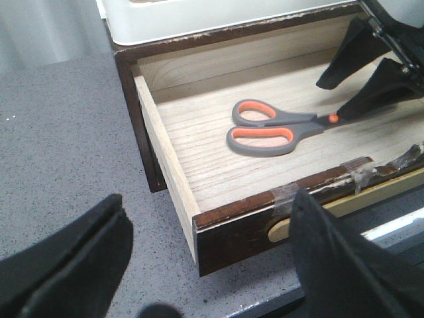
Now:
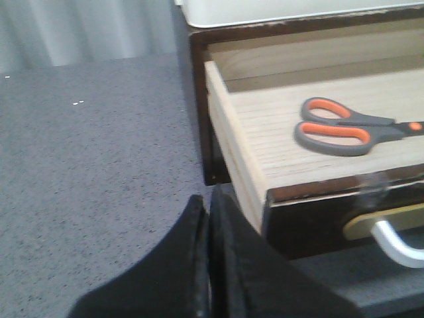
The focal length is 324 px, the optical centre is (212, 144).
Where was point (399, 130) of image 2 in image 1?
[320, 125]
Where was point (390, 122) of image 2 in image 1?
[312, 118]
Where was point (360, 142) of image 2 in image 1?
[286, 141]
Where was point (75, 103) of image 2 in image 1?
[7, 119]
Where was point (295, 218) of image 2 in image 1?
[221, 236]
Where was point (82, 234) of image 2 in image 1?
hidden
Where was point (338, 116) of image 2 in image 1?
[267, 117]
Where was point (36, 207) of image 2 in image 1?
out of view
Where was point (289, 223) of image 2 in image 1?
[217, 241]
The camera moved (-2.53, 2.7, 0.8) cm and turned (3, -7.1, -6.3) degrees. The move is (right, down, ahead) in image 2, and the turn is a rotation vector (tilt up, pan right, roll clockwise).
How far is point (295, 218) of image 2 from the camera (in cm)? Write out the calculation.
In image 1: (221, 236)
Lens distortion: small
With the camera's turn undone = (221, 236) rotated by (-3, 7.1, 6.3) degrees = (251, 258)
Shift in x = 251 - 295 = -44 px
Pixels from centre = 251 - 212 = 39 px
Depth = (focal length · move right - pixels from centre · move ahead) / shift = (324 · (-2.53) - 39 · 0.8) / (-44) = (-819.72 - 31.2) / (-44) = -850.92 / (-44) = 19.3 cm
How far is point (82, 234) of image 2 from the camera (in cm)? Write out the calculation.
In image 1: hidden, so can't triangulate
Depth ≈ 38.7 cm
